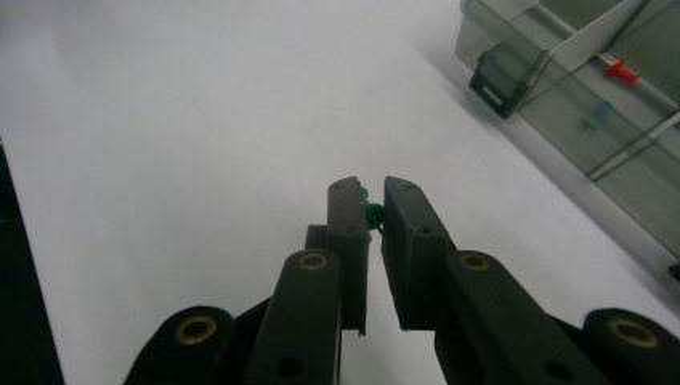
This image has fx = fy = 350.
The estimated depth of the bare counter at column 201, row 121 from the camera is 0.196 m.
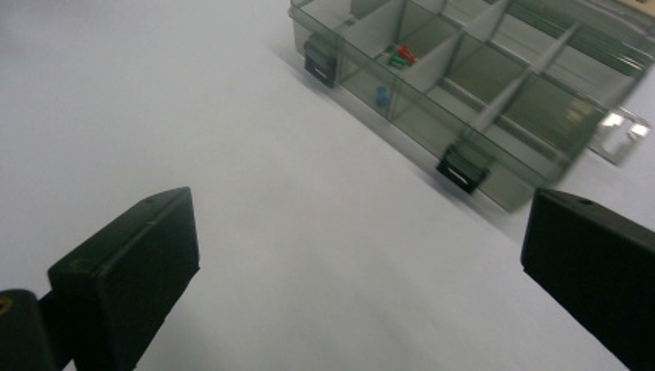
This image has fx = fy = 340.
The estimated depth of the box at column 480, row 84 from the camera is 0.230 m.
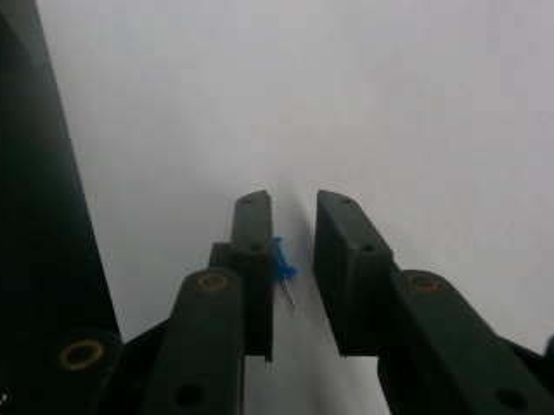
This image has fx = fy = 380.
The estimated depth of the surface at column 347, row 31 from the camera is 0.138 m.
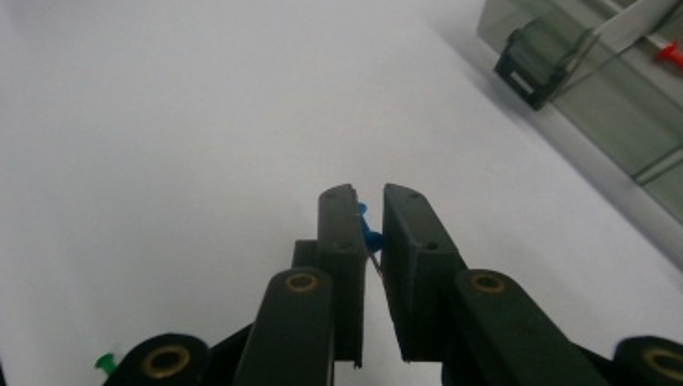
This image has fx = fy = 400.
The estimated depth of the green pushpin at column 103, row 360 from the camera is 0.149 m.
